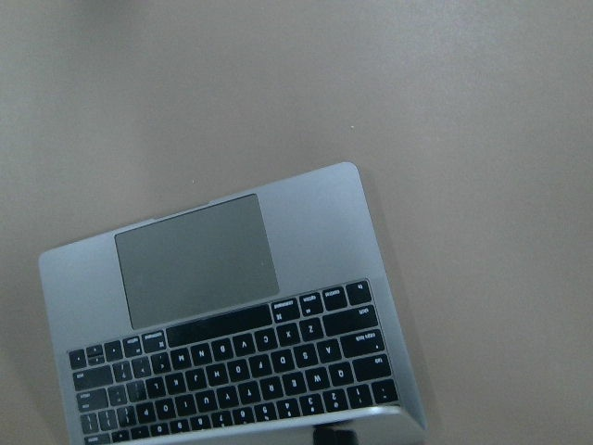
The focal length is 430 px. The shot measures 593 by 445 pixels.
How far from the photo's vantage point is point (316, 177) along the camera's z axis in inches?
13.69

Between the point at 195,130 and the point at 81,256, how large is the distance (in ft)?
0.510

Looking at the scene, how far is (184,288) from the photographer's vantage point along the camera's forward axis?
365 mm

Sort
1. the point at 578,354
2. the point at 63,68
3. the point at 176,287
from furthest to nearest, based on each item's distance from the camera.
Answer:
the point at 63,68, the point at 176,287, the point at 578,354

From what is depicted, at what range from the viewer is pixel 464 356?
1.046ft

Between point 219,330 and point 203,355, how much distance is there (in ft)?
0.082

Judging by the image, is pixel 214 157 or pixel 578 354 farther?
pixel 214 157

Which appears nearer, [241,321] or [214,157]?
[241,321]

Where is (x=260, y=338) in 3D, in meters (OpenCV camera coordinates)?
(-0.030, 0.095, 0.346)

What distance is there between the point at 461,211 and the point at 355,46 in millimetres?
159

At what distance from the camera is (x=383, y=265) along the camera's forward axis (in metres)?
0.331

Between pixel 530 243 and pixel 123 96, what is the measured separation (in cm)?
36.7

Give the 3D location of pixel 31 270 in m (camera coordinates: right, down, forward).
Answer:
(-0.255, 0.047, 0.408)

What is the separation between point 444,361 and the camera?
32.2 centimetres

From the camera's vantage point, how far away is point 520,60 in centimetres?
32.3

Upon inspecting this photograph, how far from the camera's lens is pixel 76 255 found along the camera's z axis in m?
0.392

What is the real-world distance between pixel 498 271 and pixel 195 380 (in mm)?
256

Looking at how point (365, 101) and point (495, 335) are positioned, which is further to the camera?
point (365, 101)

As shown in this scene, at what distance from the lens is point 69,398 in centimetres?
38.3

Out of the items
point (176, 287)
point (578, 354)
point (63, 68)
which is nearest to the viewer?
point (578, 354)

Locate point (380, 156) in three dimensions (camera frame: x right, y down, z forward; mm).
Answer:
(66, -52, 342)

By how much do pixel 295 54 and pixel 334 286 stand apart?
0.197 metres

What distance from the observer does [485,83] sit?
328mm
